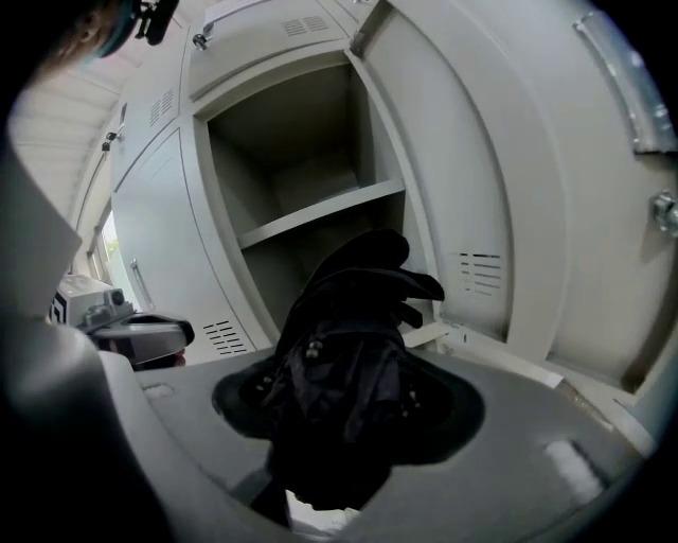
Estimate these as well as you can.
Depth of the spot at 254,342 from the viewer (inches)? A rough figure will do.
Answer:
The camera is 9 in from the spot at 254,342.
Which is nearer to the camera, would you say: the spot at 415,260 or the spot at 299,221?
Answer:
That would be the spot at 299,221.
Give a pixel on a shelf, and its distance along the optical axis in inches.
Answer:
321,208, 9 in
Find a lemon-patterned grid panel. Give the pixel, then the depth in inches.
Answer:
I can't answer that: there isn't a lemon-patterned grid panel in the photo.
